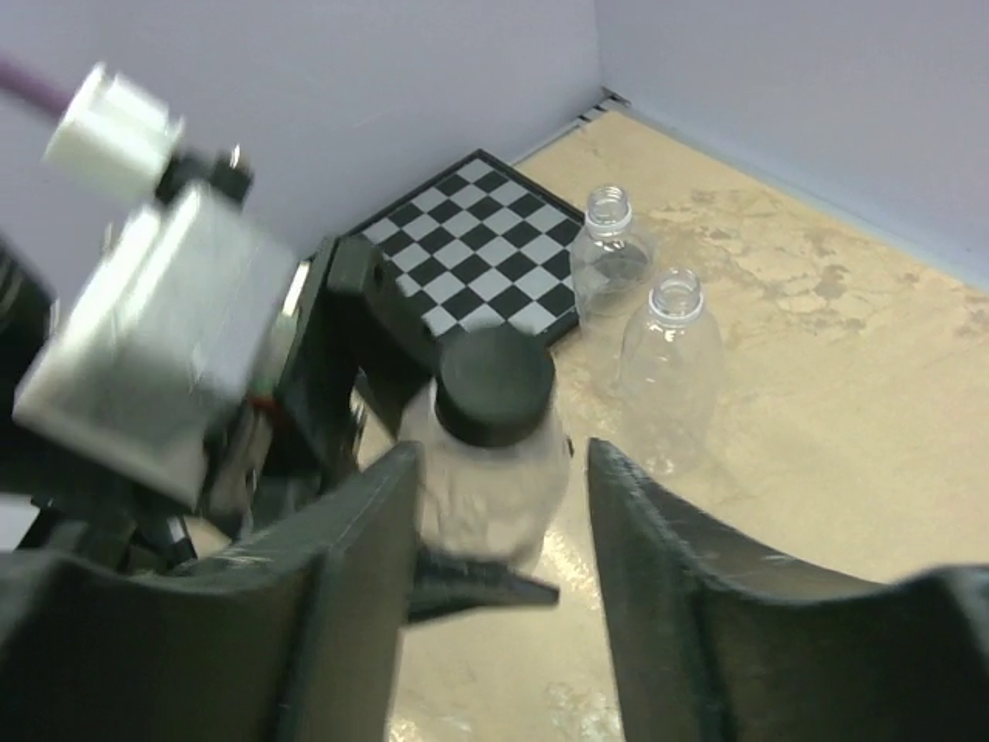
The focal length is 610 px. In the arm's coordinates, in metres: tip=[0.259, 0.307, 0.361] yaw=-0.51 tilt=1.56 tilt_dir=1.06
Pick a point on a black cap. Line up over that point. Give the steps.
Black cap: at (496, 377)
Spot straight below the gripper: (500, 453)
Error right in the picture ≈ 0.002 m
Error up in the picture ≈ 0.014 m
Picture right, in the arm's axes = (cos(yaw), sin(yaw)) = (cos(-0.51), sin(-0.51)) = (0.873, -0.488)
Picture up, in the arm's axes = (-sin(yaw), cos(yaw)) = (0.488, 0.873)
Move = error right * picture right + error up * picture up = 0.002 * (0.873, -0.488) + 0.014 * (0.488, 0.873) = (0.009, 0.011) m
New position = tip + move = (0.259, 0.307) + (0.009, 0.011) = (0.268, 0.318) m
Length of the move = sqrt(0.009^2 + 0.011^2) = 0.014 m
Lined up already (within 0.02 m)? 0.014 < 0.02, so yes
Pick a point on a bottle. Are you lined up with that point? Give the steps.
Bottle: at (671, 371)
Spot straight below the gripper: (500, 453)
Error right in the picture ≈ 0.069 m
Error up in the picture ≈ 0.165 m
Picture right, in the arm's axes = (cos(yaw), sin(yaw)) = (cos(-0.51), sin(-0.51)) = (0.873, -0.488)
Picture up, in the arm's axes = (-sin(yaw), cos(yaw)) = (0.488, 0.873)
Move = error right * picture right + error up * picture up = 0.069 * (0.873, -0.488) + 0.165 * (0.488, 0.873) = (0.141, 0.110) m
New position = tip + move = (0.259, 0.307) + (0.141, 0.110) = (0.400, 0.417) m
Length of the move = sqrt(0.141^2 + 0.110^2) = 0.179 m
Lined up (within 0.02 m)? 0.179 >= 0.02, so no
